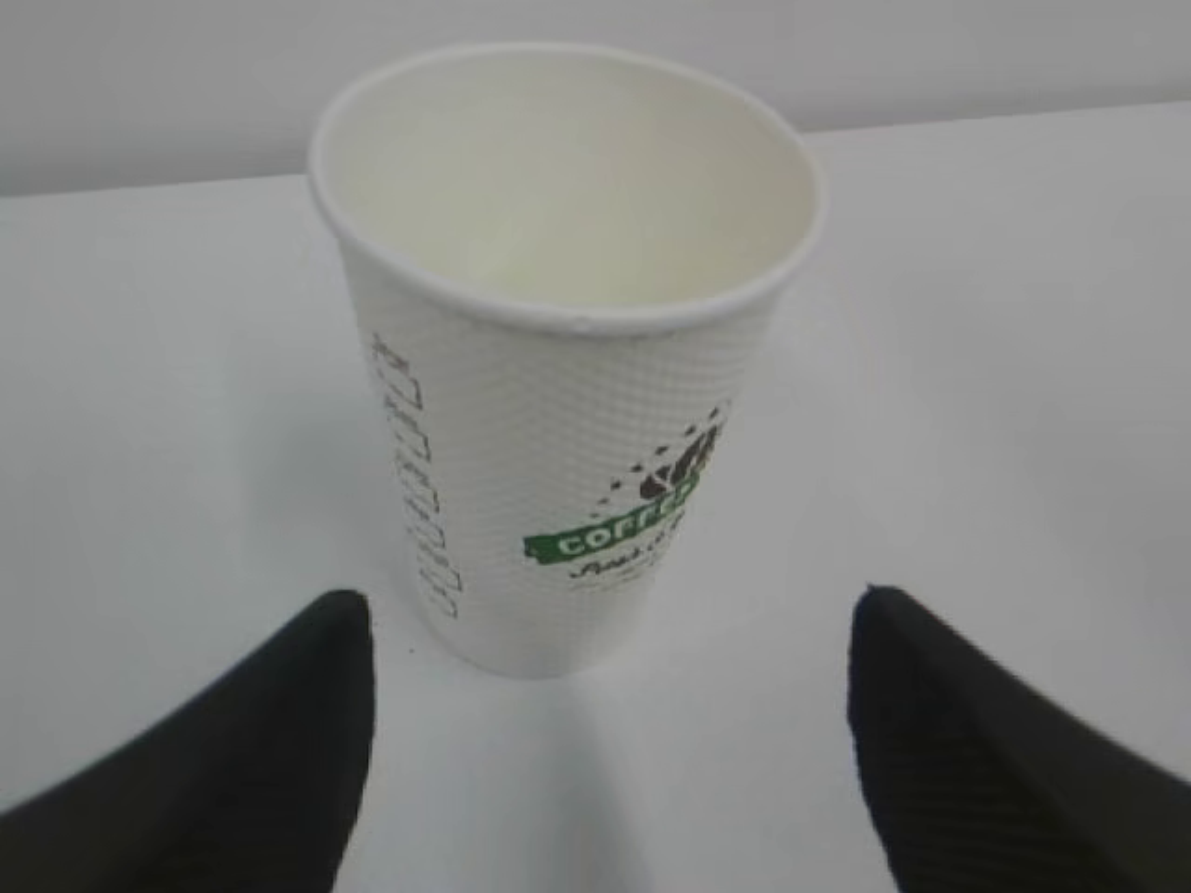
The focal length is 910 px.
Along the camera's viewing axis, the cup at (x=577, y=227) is 8.1 in out.
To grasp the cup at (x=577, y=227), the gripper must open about 2.8 in.
